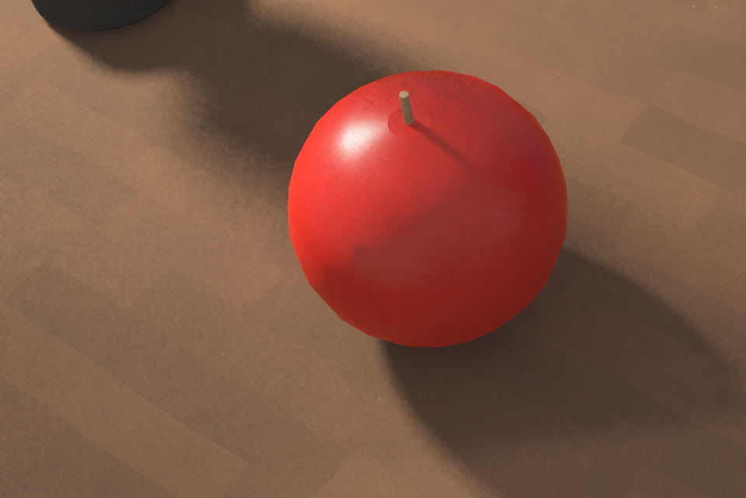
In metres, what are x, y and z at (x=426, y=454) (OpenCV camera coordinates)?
(0.015, 0.058, 0.343)

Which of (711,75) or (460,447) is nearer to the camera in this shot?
(460,447)

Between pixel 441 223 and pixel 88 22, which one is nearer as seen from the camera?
pixel 441 223

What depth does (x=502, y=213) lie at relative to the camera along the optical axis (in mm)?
314

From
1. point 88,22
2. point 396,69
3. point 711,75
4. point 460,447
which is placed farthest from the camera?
point 88,22

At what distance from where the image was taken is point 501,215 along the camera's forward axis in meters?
0.314

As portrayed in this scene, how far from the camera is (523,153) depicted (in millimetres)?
322

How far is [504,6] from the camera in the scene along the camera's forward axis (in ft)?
1.473

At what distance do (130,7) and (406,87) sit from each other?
7.01 inches

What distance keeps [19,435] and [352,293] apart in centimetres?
12.1

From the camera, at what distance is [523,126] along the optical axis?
1.076 ft

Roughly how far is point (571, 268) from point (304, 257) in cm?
8.9

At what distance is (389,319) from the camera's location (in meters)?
0.326

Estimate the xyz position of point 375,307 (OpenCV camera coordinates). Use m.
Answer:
(0.001, 0.016, 0.324)

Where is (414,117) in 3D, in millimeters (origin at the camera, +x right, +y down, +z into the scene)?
(11, -35, 321)

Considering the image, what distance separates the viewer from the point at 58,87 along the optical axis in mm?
463

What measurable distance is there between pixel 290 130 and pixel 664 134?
0.129 metres

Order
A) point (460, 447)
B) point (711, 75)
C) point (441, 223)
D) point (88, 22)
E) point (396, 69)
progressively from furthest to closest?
point (88, 22)
point (396, 69)
point (711, 75)
point (460, 447)
point (441, 223)

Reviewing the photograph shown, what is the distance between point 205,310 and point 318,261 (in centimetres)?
7.2

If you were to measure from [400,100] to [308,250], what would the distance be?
49 millimetres

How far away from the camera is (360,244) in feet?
1.036

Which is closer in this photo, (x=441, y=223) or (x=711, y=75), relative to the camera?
(x=441, y=223)

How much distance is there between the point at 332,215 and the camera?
0.320 m
